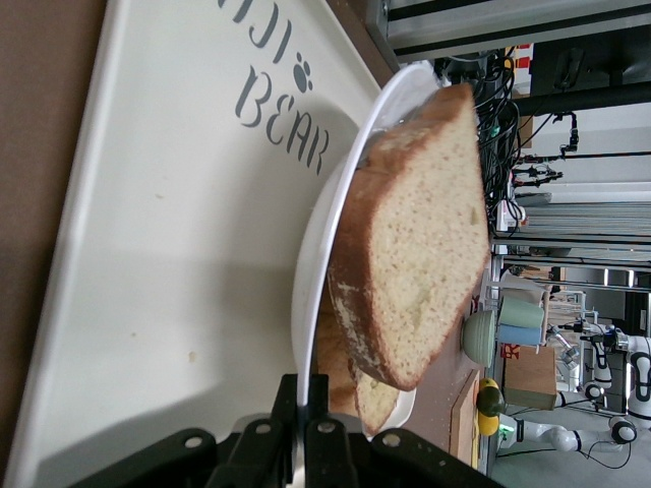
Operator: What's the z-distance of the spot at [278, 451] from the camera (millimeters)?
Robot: 109 mm
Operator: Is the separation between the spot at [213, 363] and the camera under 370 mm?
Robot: yes
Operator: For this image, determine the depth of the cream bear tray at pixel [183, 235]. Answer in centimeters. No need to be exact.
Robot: 15 cm
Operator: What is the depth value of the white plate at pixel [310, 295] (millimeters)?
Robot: 129 mm
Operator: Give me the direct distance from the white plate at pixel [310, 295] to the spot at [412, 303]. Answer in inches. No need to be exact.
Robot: 2 in
